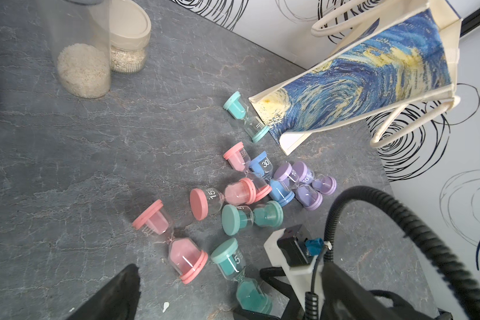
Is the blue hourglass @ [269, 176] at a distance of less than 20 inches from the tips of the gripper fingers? Yes.
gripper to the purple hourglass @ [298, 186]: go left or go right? right
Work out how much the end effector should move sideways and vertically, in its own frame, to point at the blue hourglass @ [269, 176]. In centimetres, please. right: 8.0; down: 12.1
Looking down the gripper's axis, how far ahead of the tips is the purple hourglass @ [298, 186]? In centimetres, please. 28.4
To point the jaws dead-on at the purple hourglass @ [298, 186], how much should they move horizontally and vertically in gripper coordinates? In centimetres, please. right: 14.5; down: 14.9
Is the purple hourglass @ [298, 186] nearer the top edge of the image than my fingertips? Yes.
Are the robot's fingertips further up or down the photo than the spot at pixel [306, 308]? Up.
